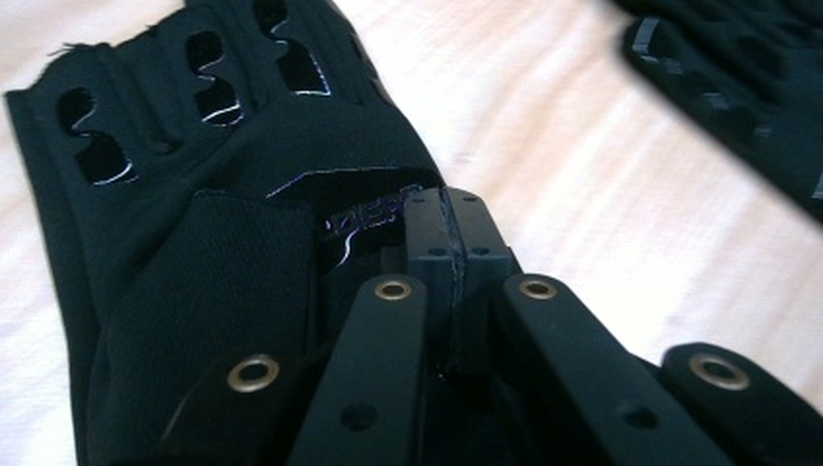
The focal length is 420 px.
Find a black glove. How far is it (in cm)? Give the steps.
Position in the image: (228, 156)
Edge pixels: (56, 282), (379, 85)
Span in the image = sqrt((379 - 56)**2 + (282 - 85)**2) = 378 px
Physical span ~ 9.8 cm
Distance = focal length * physical span / span in the image = 420 * 9.8 / 378 = 10.9 cm
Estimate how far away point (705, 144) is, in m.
0.15
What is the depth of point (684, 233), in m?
0.13
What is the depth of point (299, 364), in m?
0.06
